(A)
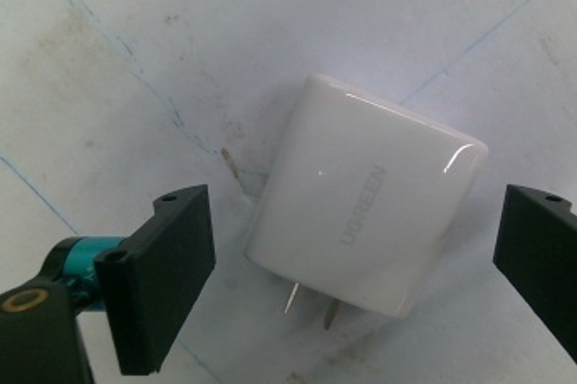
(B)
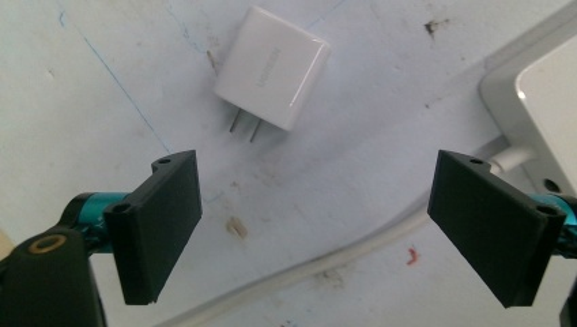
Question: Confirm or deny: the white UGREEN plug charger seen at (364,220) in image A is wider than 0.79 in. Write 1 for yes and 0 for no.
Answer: 1

